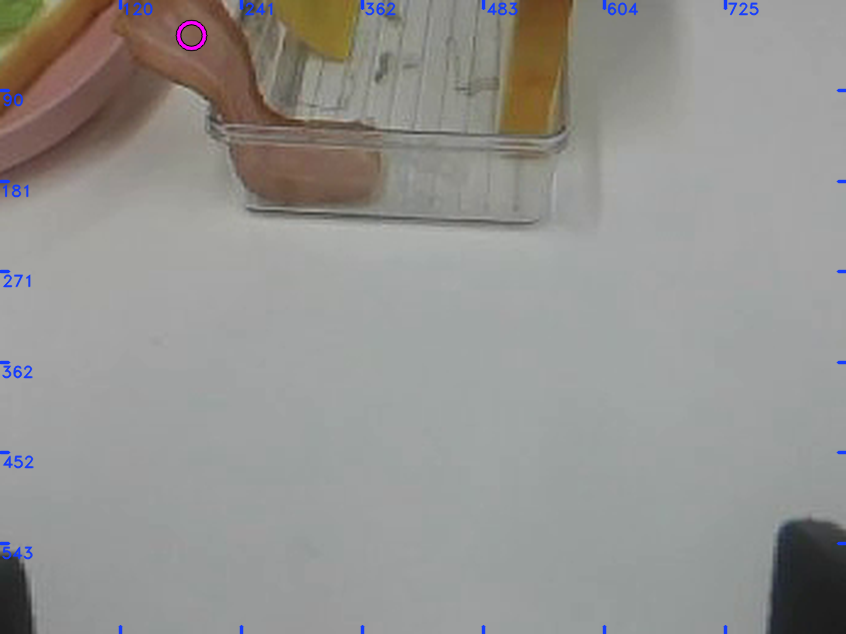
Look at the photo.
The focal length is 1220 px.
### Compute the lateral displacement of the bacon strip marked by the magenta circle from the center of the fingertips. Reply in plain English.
The TCP must translate sideways to align with the bacon strip marked by the magenta circle, by 6 cm left.

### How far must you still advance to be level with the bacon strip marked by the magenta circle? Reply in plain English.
The approach depth from the fingertips to the bacon strip marked by the magenta circle is about 35 cm.

